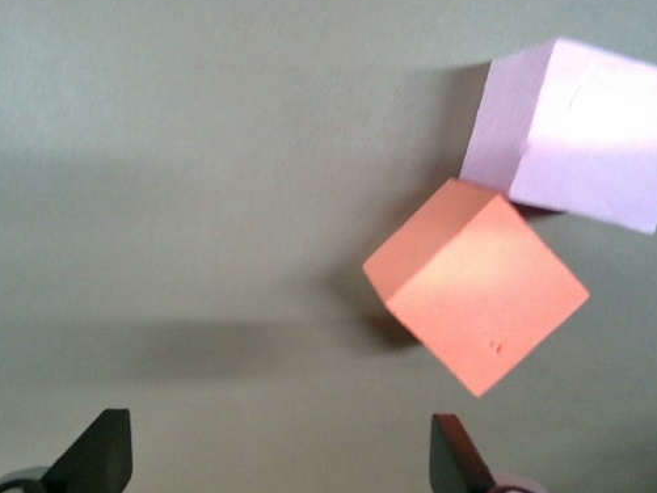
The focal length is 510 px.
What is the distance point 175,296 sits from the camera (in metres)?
0.251

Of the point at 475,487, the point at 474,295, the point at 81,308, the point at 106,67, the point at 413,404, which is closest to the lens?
the point at 475,487

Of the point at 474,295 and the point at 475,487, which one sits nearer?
the point at 475,487

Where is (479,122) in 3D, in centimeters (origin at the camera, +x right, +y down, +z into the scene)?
(7.1, -5.9, 24.2)

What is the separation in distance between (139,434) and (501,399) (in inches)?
7.73

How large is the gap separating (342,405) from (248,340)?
63mm

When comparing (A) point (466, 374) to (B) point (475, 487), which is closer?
(B) point (475, 487)

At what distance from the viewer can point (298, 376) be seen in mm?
266

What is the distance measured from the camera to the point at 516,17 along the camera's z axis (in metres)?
0.237

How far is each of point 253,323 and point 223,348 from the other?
0.021 metres

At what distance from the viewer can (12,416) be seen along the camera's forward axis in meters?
0.257

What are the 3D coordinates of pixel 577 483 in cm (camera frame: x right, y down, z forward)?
(14.4, 13.7, 29.6)

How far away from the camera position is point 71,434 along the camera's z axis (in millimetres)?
262

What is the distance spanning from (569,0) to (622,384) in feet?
0.667

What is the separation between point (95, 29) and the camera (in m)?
0.222

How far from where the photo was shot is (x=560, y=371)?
280 mm

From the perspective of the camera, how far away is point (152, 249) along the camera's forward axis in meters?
0.245

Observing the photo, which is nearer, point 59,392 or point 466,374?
point 466,374

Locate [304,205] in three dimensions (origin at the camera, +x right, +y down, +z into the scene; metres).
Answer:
(-0.012, -0.020, 0.247)

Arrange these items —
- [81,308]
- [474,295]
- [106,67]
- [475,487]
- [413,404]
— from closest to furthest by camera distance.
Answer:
[475,487] → [474,295] → [106,67] → [81,308] → [413,404]

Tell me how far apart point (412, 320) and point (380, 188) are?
0.245 feet

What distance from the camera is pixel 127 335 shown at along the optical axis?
253 millimetres

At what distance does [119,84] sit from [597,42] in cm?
22.4
